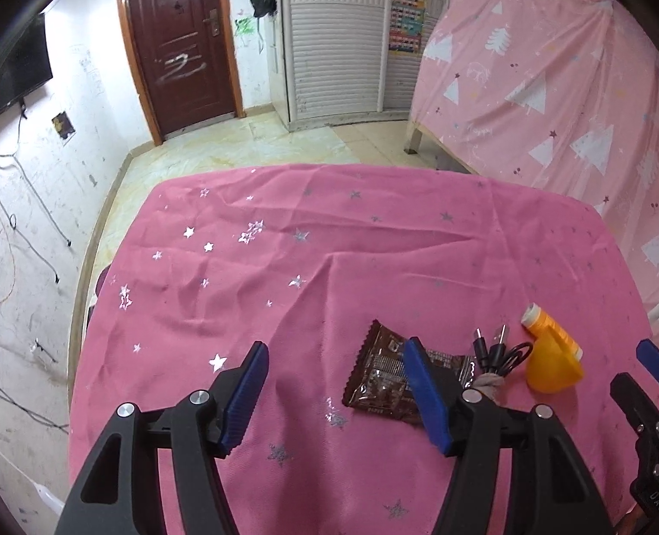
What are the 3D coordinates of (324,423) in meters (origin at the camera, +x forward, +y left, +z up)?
(0.114, 0.003, -0.076)

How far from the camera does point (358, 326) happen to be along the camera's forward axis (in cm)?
14.6

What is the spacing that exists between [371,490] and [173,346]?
135mm

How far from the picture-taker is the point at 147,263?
17.1 cm

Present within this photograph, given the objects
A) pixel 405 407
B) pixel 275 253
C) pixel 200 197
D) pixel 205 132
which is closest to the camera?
pixel 405 407

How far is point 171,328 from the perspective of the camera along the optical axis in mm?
142

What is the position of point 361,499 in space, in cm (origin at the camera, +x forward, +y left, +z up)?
(8.9, -1.5, -11.0)

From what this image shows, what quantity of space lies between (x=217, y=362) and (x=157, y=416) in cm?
6.5

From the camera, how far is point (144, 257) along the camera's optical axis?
0.575 ft

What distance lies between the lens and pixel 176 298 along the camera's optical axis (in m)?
0.154

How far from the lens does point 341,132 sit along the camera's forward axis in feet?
5.997

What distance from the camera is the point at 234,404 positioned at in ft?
0.241

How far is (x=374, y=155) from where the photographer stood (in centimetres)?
162.9

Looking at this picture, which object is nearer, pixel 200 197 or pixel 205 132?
pixel 200 197

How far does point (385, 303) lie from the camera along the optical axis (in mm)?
154

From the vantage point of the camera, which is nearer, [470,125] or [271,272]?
[271,272]

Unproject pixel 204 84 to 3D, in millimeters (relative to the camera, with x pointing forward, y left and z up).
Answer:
(1736, 1105, 1631)

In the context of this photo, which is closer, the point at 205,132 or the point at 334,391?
the point at 334,391

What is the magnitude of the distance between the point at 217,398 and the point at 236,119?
256.8 cm

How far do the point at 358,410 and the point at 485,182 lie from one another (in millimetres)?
244

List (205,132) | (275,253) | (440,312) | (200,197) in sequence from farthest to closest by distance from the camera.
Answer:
(205,132)
(200,197)
(275,253)
(440,312)

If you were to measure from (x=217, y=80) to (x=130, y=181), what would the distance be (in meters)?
1.140

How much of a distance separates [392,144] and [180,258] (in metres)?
1.863
